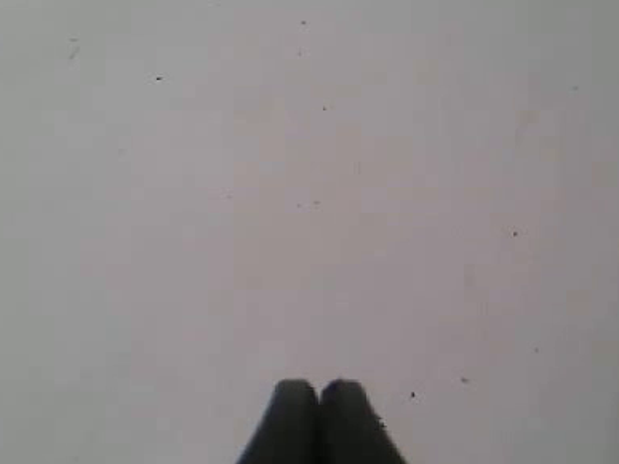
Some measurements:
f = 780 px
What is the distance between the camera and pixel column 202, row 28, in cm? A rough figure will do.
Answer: 43
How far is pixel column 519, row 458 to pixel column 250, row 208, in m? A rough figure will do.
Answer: 0.16
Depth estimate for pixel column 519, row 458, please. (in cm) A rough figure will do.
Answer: 28
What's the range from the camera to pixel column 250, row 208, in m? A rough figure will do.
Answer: 0.36
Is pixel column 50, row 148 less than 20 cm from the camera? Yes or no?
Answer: No
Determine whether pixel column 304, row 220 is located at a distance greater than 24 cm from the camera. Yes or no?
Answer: Yes
